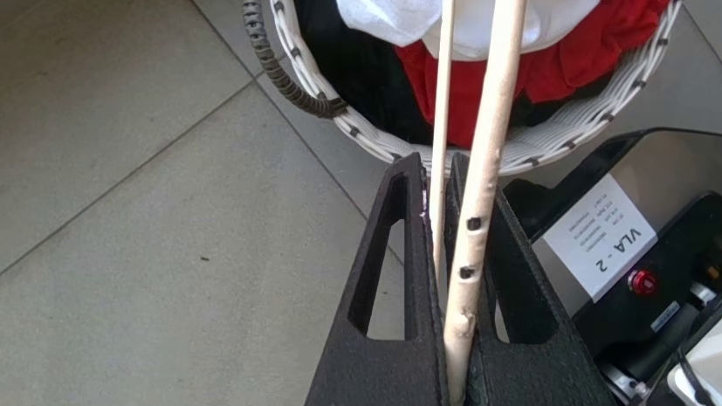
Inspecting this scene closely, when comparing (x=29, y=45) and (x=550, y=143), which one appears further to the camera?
(x=29, y=45)

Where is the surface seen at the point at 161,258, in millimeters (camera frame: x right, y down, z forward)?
(-276, 77, 798)

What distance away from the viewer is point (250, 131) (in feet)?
2.655

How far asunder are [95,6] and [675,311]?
2.735 feet

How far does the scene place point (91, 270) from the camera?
788mm

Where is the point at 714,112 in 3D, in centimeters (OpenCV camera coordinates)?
(60.1, -15.4, 93.3)

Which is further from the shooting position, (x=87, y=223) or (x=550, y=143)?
(x=87, y=223)

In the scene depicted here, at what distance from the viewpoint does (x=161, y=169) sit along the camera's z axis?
795mm

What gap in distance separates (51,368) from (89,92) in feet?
1.240

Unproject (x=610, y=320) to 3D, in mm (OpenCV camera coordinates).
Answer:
(281, 132, 626)

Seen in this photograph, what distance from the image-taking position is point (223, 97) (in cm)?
80.3

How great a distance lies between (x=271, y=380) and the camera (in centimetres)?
82.2

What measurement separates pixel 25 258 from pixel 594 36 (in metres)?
0.748

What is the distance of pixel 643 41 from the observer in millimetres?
510

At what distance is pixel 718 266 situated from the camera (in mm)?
650

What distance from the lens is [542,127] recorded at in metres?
0.554

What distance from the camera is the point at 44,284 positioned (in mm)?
781

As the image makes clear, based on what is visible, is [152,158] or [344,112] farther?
[152,158]

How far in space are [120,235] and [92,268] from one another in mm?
59

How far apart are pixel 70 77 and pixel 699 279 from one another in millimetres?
840

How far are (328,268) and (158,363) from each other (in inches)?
10.60
